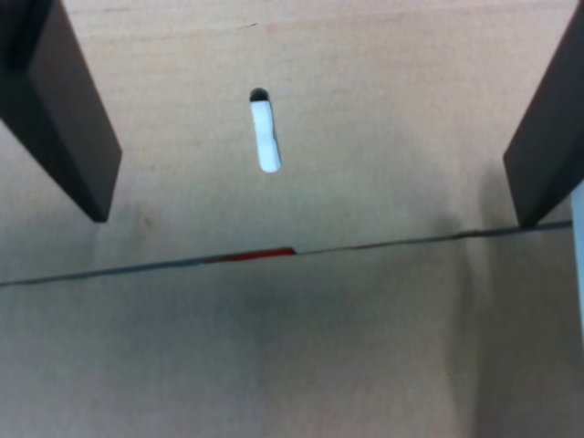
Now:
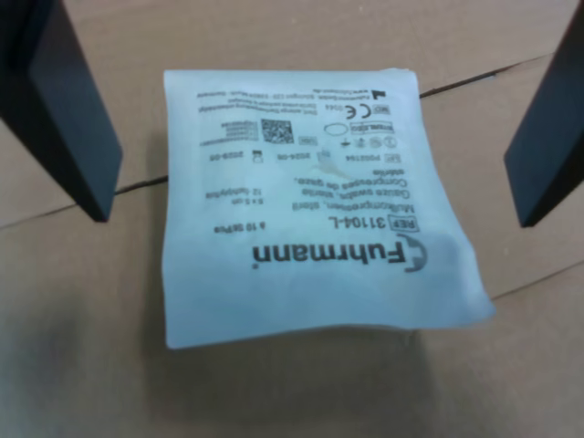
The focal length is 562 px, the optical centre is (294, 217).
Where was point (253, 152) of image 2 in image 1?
out of view
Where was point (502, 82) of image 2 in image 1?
out of view
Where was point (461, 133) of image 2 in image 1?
out of view
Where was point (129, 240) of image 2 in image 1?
[457, 306]
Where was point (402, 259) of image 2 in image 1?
out of view
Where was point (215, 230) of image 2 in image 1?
out of view
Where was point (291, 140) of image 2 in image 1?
out of view
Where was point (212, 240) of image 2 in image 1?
out of view
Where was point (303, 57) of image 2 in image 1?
out of view
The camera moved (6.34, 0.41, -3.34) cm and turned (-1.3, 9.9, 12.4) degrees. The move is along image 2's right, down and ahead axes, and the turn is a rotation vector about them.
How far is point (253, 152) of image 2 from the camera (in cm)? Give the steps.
In image 1: out of view, so can't triangulate
Estimated depth ~ 14.3 cm
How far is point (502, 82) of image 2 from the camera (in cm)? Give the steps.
In image 1: out of view, so can't triangulate
Estimated depth ~ 20.3 cm
